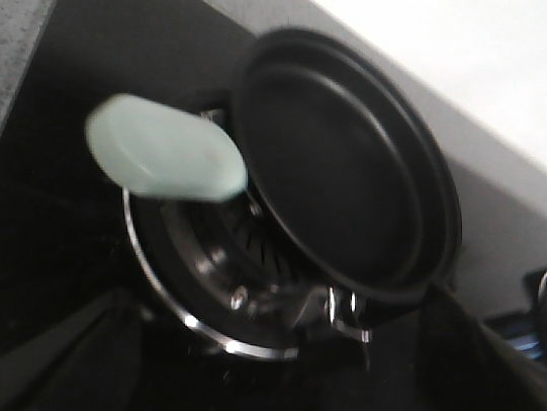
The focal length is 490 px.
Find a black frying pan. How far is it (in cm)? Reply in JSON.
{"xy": [347, 167], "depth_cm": 29.5}
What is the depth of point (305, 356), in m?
0.30
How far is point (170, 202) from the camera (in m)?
0.27
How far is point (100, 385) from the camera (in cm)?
9.1
